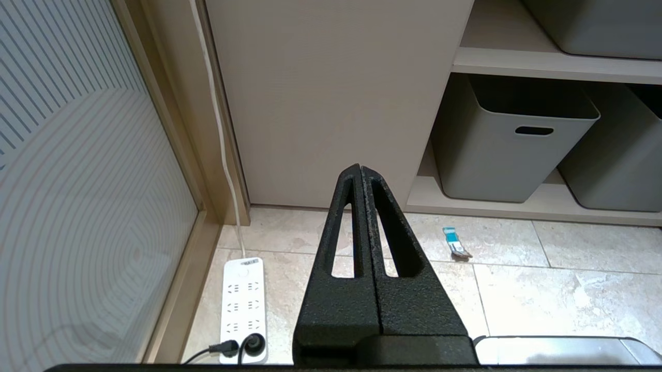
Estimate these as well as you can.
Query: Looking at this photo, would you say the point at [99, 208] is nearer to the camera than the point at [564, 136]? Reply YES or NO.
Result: YES
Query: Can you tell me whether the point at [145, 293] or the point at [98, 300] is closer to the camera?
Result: point at [98, 300]
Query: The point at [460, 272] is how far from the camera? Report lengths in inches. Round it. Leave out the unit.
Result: 32
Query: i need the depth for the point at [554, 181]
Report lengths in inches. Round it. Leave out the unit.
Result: 39
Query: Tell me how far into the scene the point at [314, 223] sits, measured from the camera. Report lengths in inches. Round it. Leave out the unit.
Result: 35
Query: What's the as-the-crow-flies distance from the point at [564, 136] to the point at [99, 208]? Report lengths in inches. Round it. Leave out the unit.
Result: 34
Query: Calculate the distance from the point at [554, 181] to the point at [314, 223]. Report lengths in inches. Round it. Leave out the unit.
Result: 28
